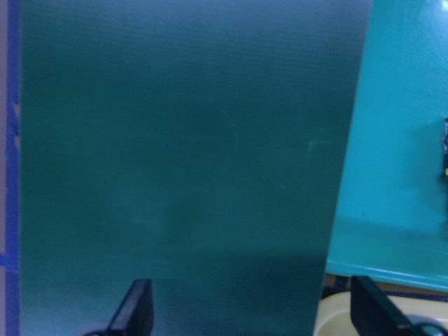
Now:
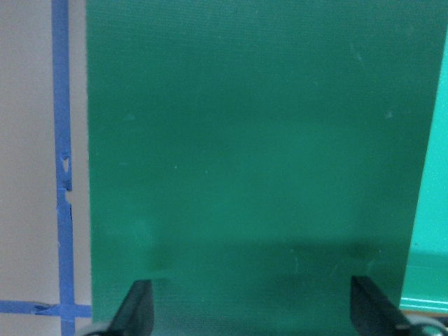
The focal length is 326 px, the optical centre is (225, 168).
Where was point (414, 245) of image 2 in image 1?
[360, 215]
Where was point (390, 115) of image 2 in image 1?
[324, 58]
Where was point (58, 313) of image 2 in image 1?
[3, 263]
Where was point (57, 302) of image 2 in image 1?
[3, 251]
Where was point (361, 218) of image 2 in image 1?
[293, 162]
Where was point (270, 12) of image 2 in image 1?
out of view
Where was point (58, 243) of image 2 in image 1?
[5, 190]
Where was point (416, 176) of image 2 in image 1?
[349, 122]
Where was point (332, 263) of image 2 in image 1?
[263, 206]
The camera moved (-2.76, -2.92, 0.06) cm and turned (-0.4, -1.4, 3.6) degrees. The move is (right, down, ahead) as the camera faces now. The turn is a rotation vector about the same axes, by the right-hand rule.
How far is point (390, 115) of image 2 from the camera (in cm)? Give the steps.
In image 1: (324, 58)
Lens distortion: small
With the camera's turn undone = (324, 58) rotated by (0.4, 1.4, -3.6) degrees = (326, 48)
Disparity in y = 48 - 115 = -67 px
Pixels from centre = 48 - 168 = -120 px
Depth = (focal length * move down - pixels from centre * move ahead) / disparity = (326 * (-2.92) - (-120) * 0.06) / (-67) = (-951.92 - (-7.2)) / (-67) = -944.72 / (-67) = 14.1 cm
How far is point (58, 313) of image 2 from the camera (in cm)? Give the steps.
In image 1: (3, 263)
Lens distortion: small
With the camera's turn undone = (3, 263) rotated by (0.4, 1.4, -3.6) degrees = (21, 272)
Disparity in y = 272 - 313 = -41 px
Pixels from centre = 272 - 168 = 104 px
Depth = (focal length * move down - pixels from centre * move ahead) / disparity = (326 * (-2.92) - 104 * 0.06) / (-41) = (-951.92 - 6.24) / (-41) = -958.16 / (-41) = 23.4 cm
